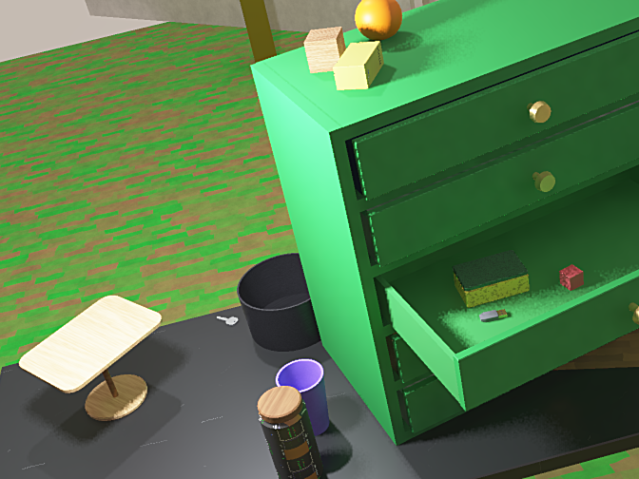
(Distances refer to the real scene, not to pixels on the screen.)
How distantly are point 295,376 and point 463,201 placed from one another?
41.6 centimetres

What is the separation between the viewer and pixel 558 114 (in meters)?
1.149

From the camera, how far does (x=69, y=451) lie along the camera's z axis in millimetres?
1458

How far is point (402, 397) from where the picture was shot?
129.8cm

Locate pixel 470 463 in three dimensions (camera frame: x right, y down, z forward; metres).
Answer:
(0.216, 0.322, 1.267)

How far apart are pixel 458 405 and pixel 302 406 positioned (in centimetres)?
24.6

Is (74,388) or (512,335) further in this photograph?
(74,388)

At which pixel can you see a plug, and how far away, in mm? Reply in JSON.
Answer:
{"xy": [493, 316], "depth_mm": 1165}

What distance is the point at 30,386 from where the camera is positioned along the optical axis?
162.5 cm

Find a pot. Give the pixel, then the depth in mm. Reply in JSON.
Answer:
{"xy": [279, 292], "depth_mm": 1683}

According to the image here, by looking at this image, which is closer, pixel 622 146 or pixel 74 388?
pixel 622 146

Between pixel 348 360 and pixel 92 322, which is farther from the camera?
pixel 92 322

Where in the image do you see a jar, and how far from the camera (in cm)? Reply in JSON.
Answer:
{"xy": [289, 433], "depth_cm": 122.5}

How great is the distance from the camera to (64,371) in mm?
1416

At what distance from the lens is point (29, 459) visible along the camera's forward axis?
1.463 metres

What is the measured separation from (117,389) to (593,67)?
953 millimetres

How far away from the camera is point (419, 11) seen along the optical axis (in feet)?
4.330

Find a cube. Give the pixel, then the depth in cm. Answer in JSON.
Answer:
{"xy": [324, 48], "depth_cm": 117.9}

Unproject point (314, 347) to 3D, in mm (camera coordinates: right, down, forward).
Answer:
(-9, 189, 1554)

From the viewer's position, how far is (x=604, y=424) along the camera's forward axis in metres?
1.276

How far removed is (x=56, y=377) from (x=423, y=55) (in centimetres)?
75.6
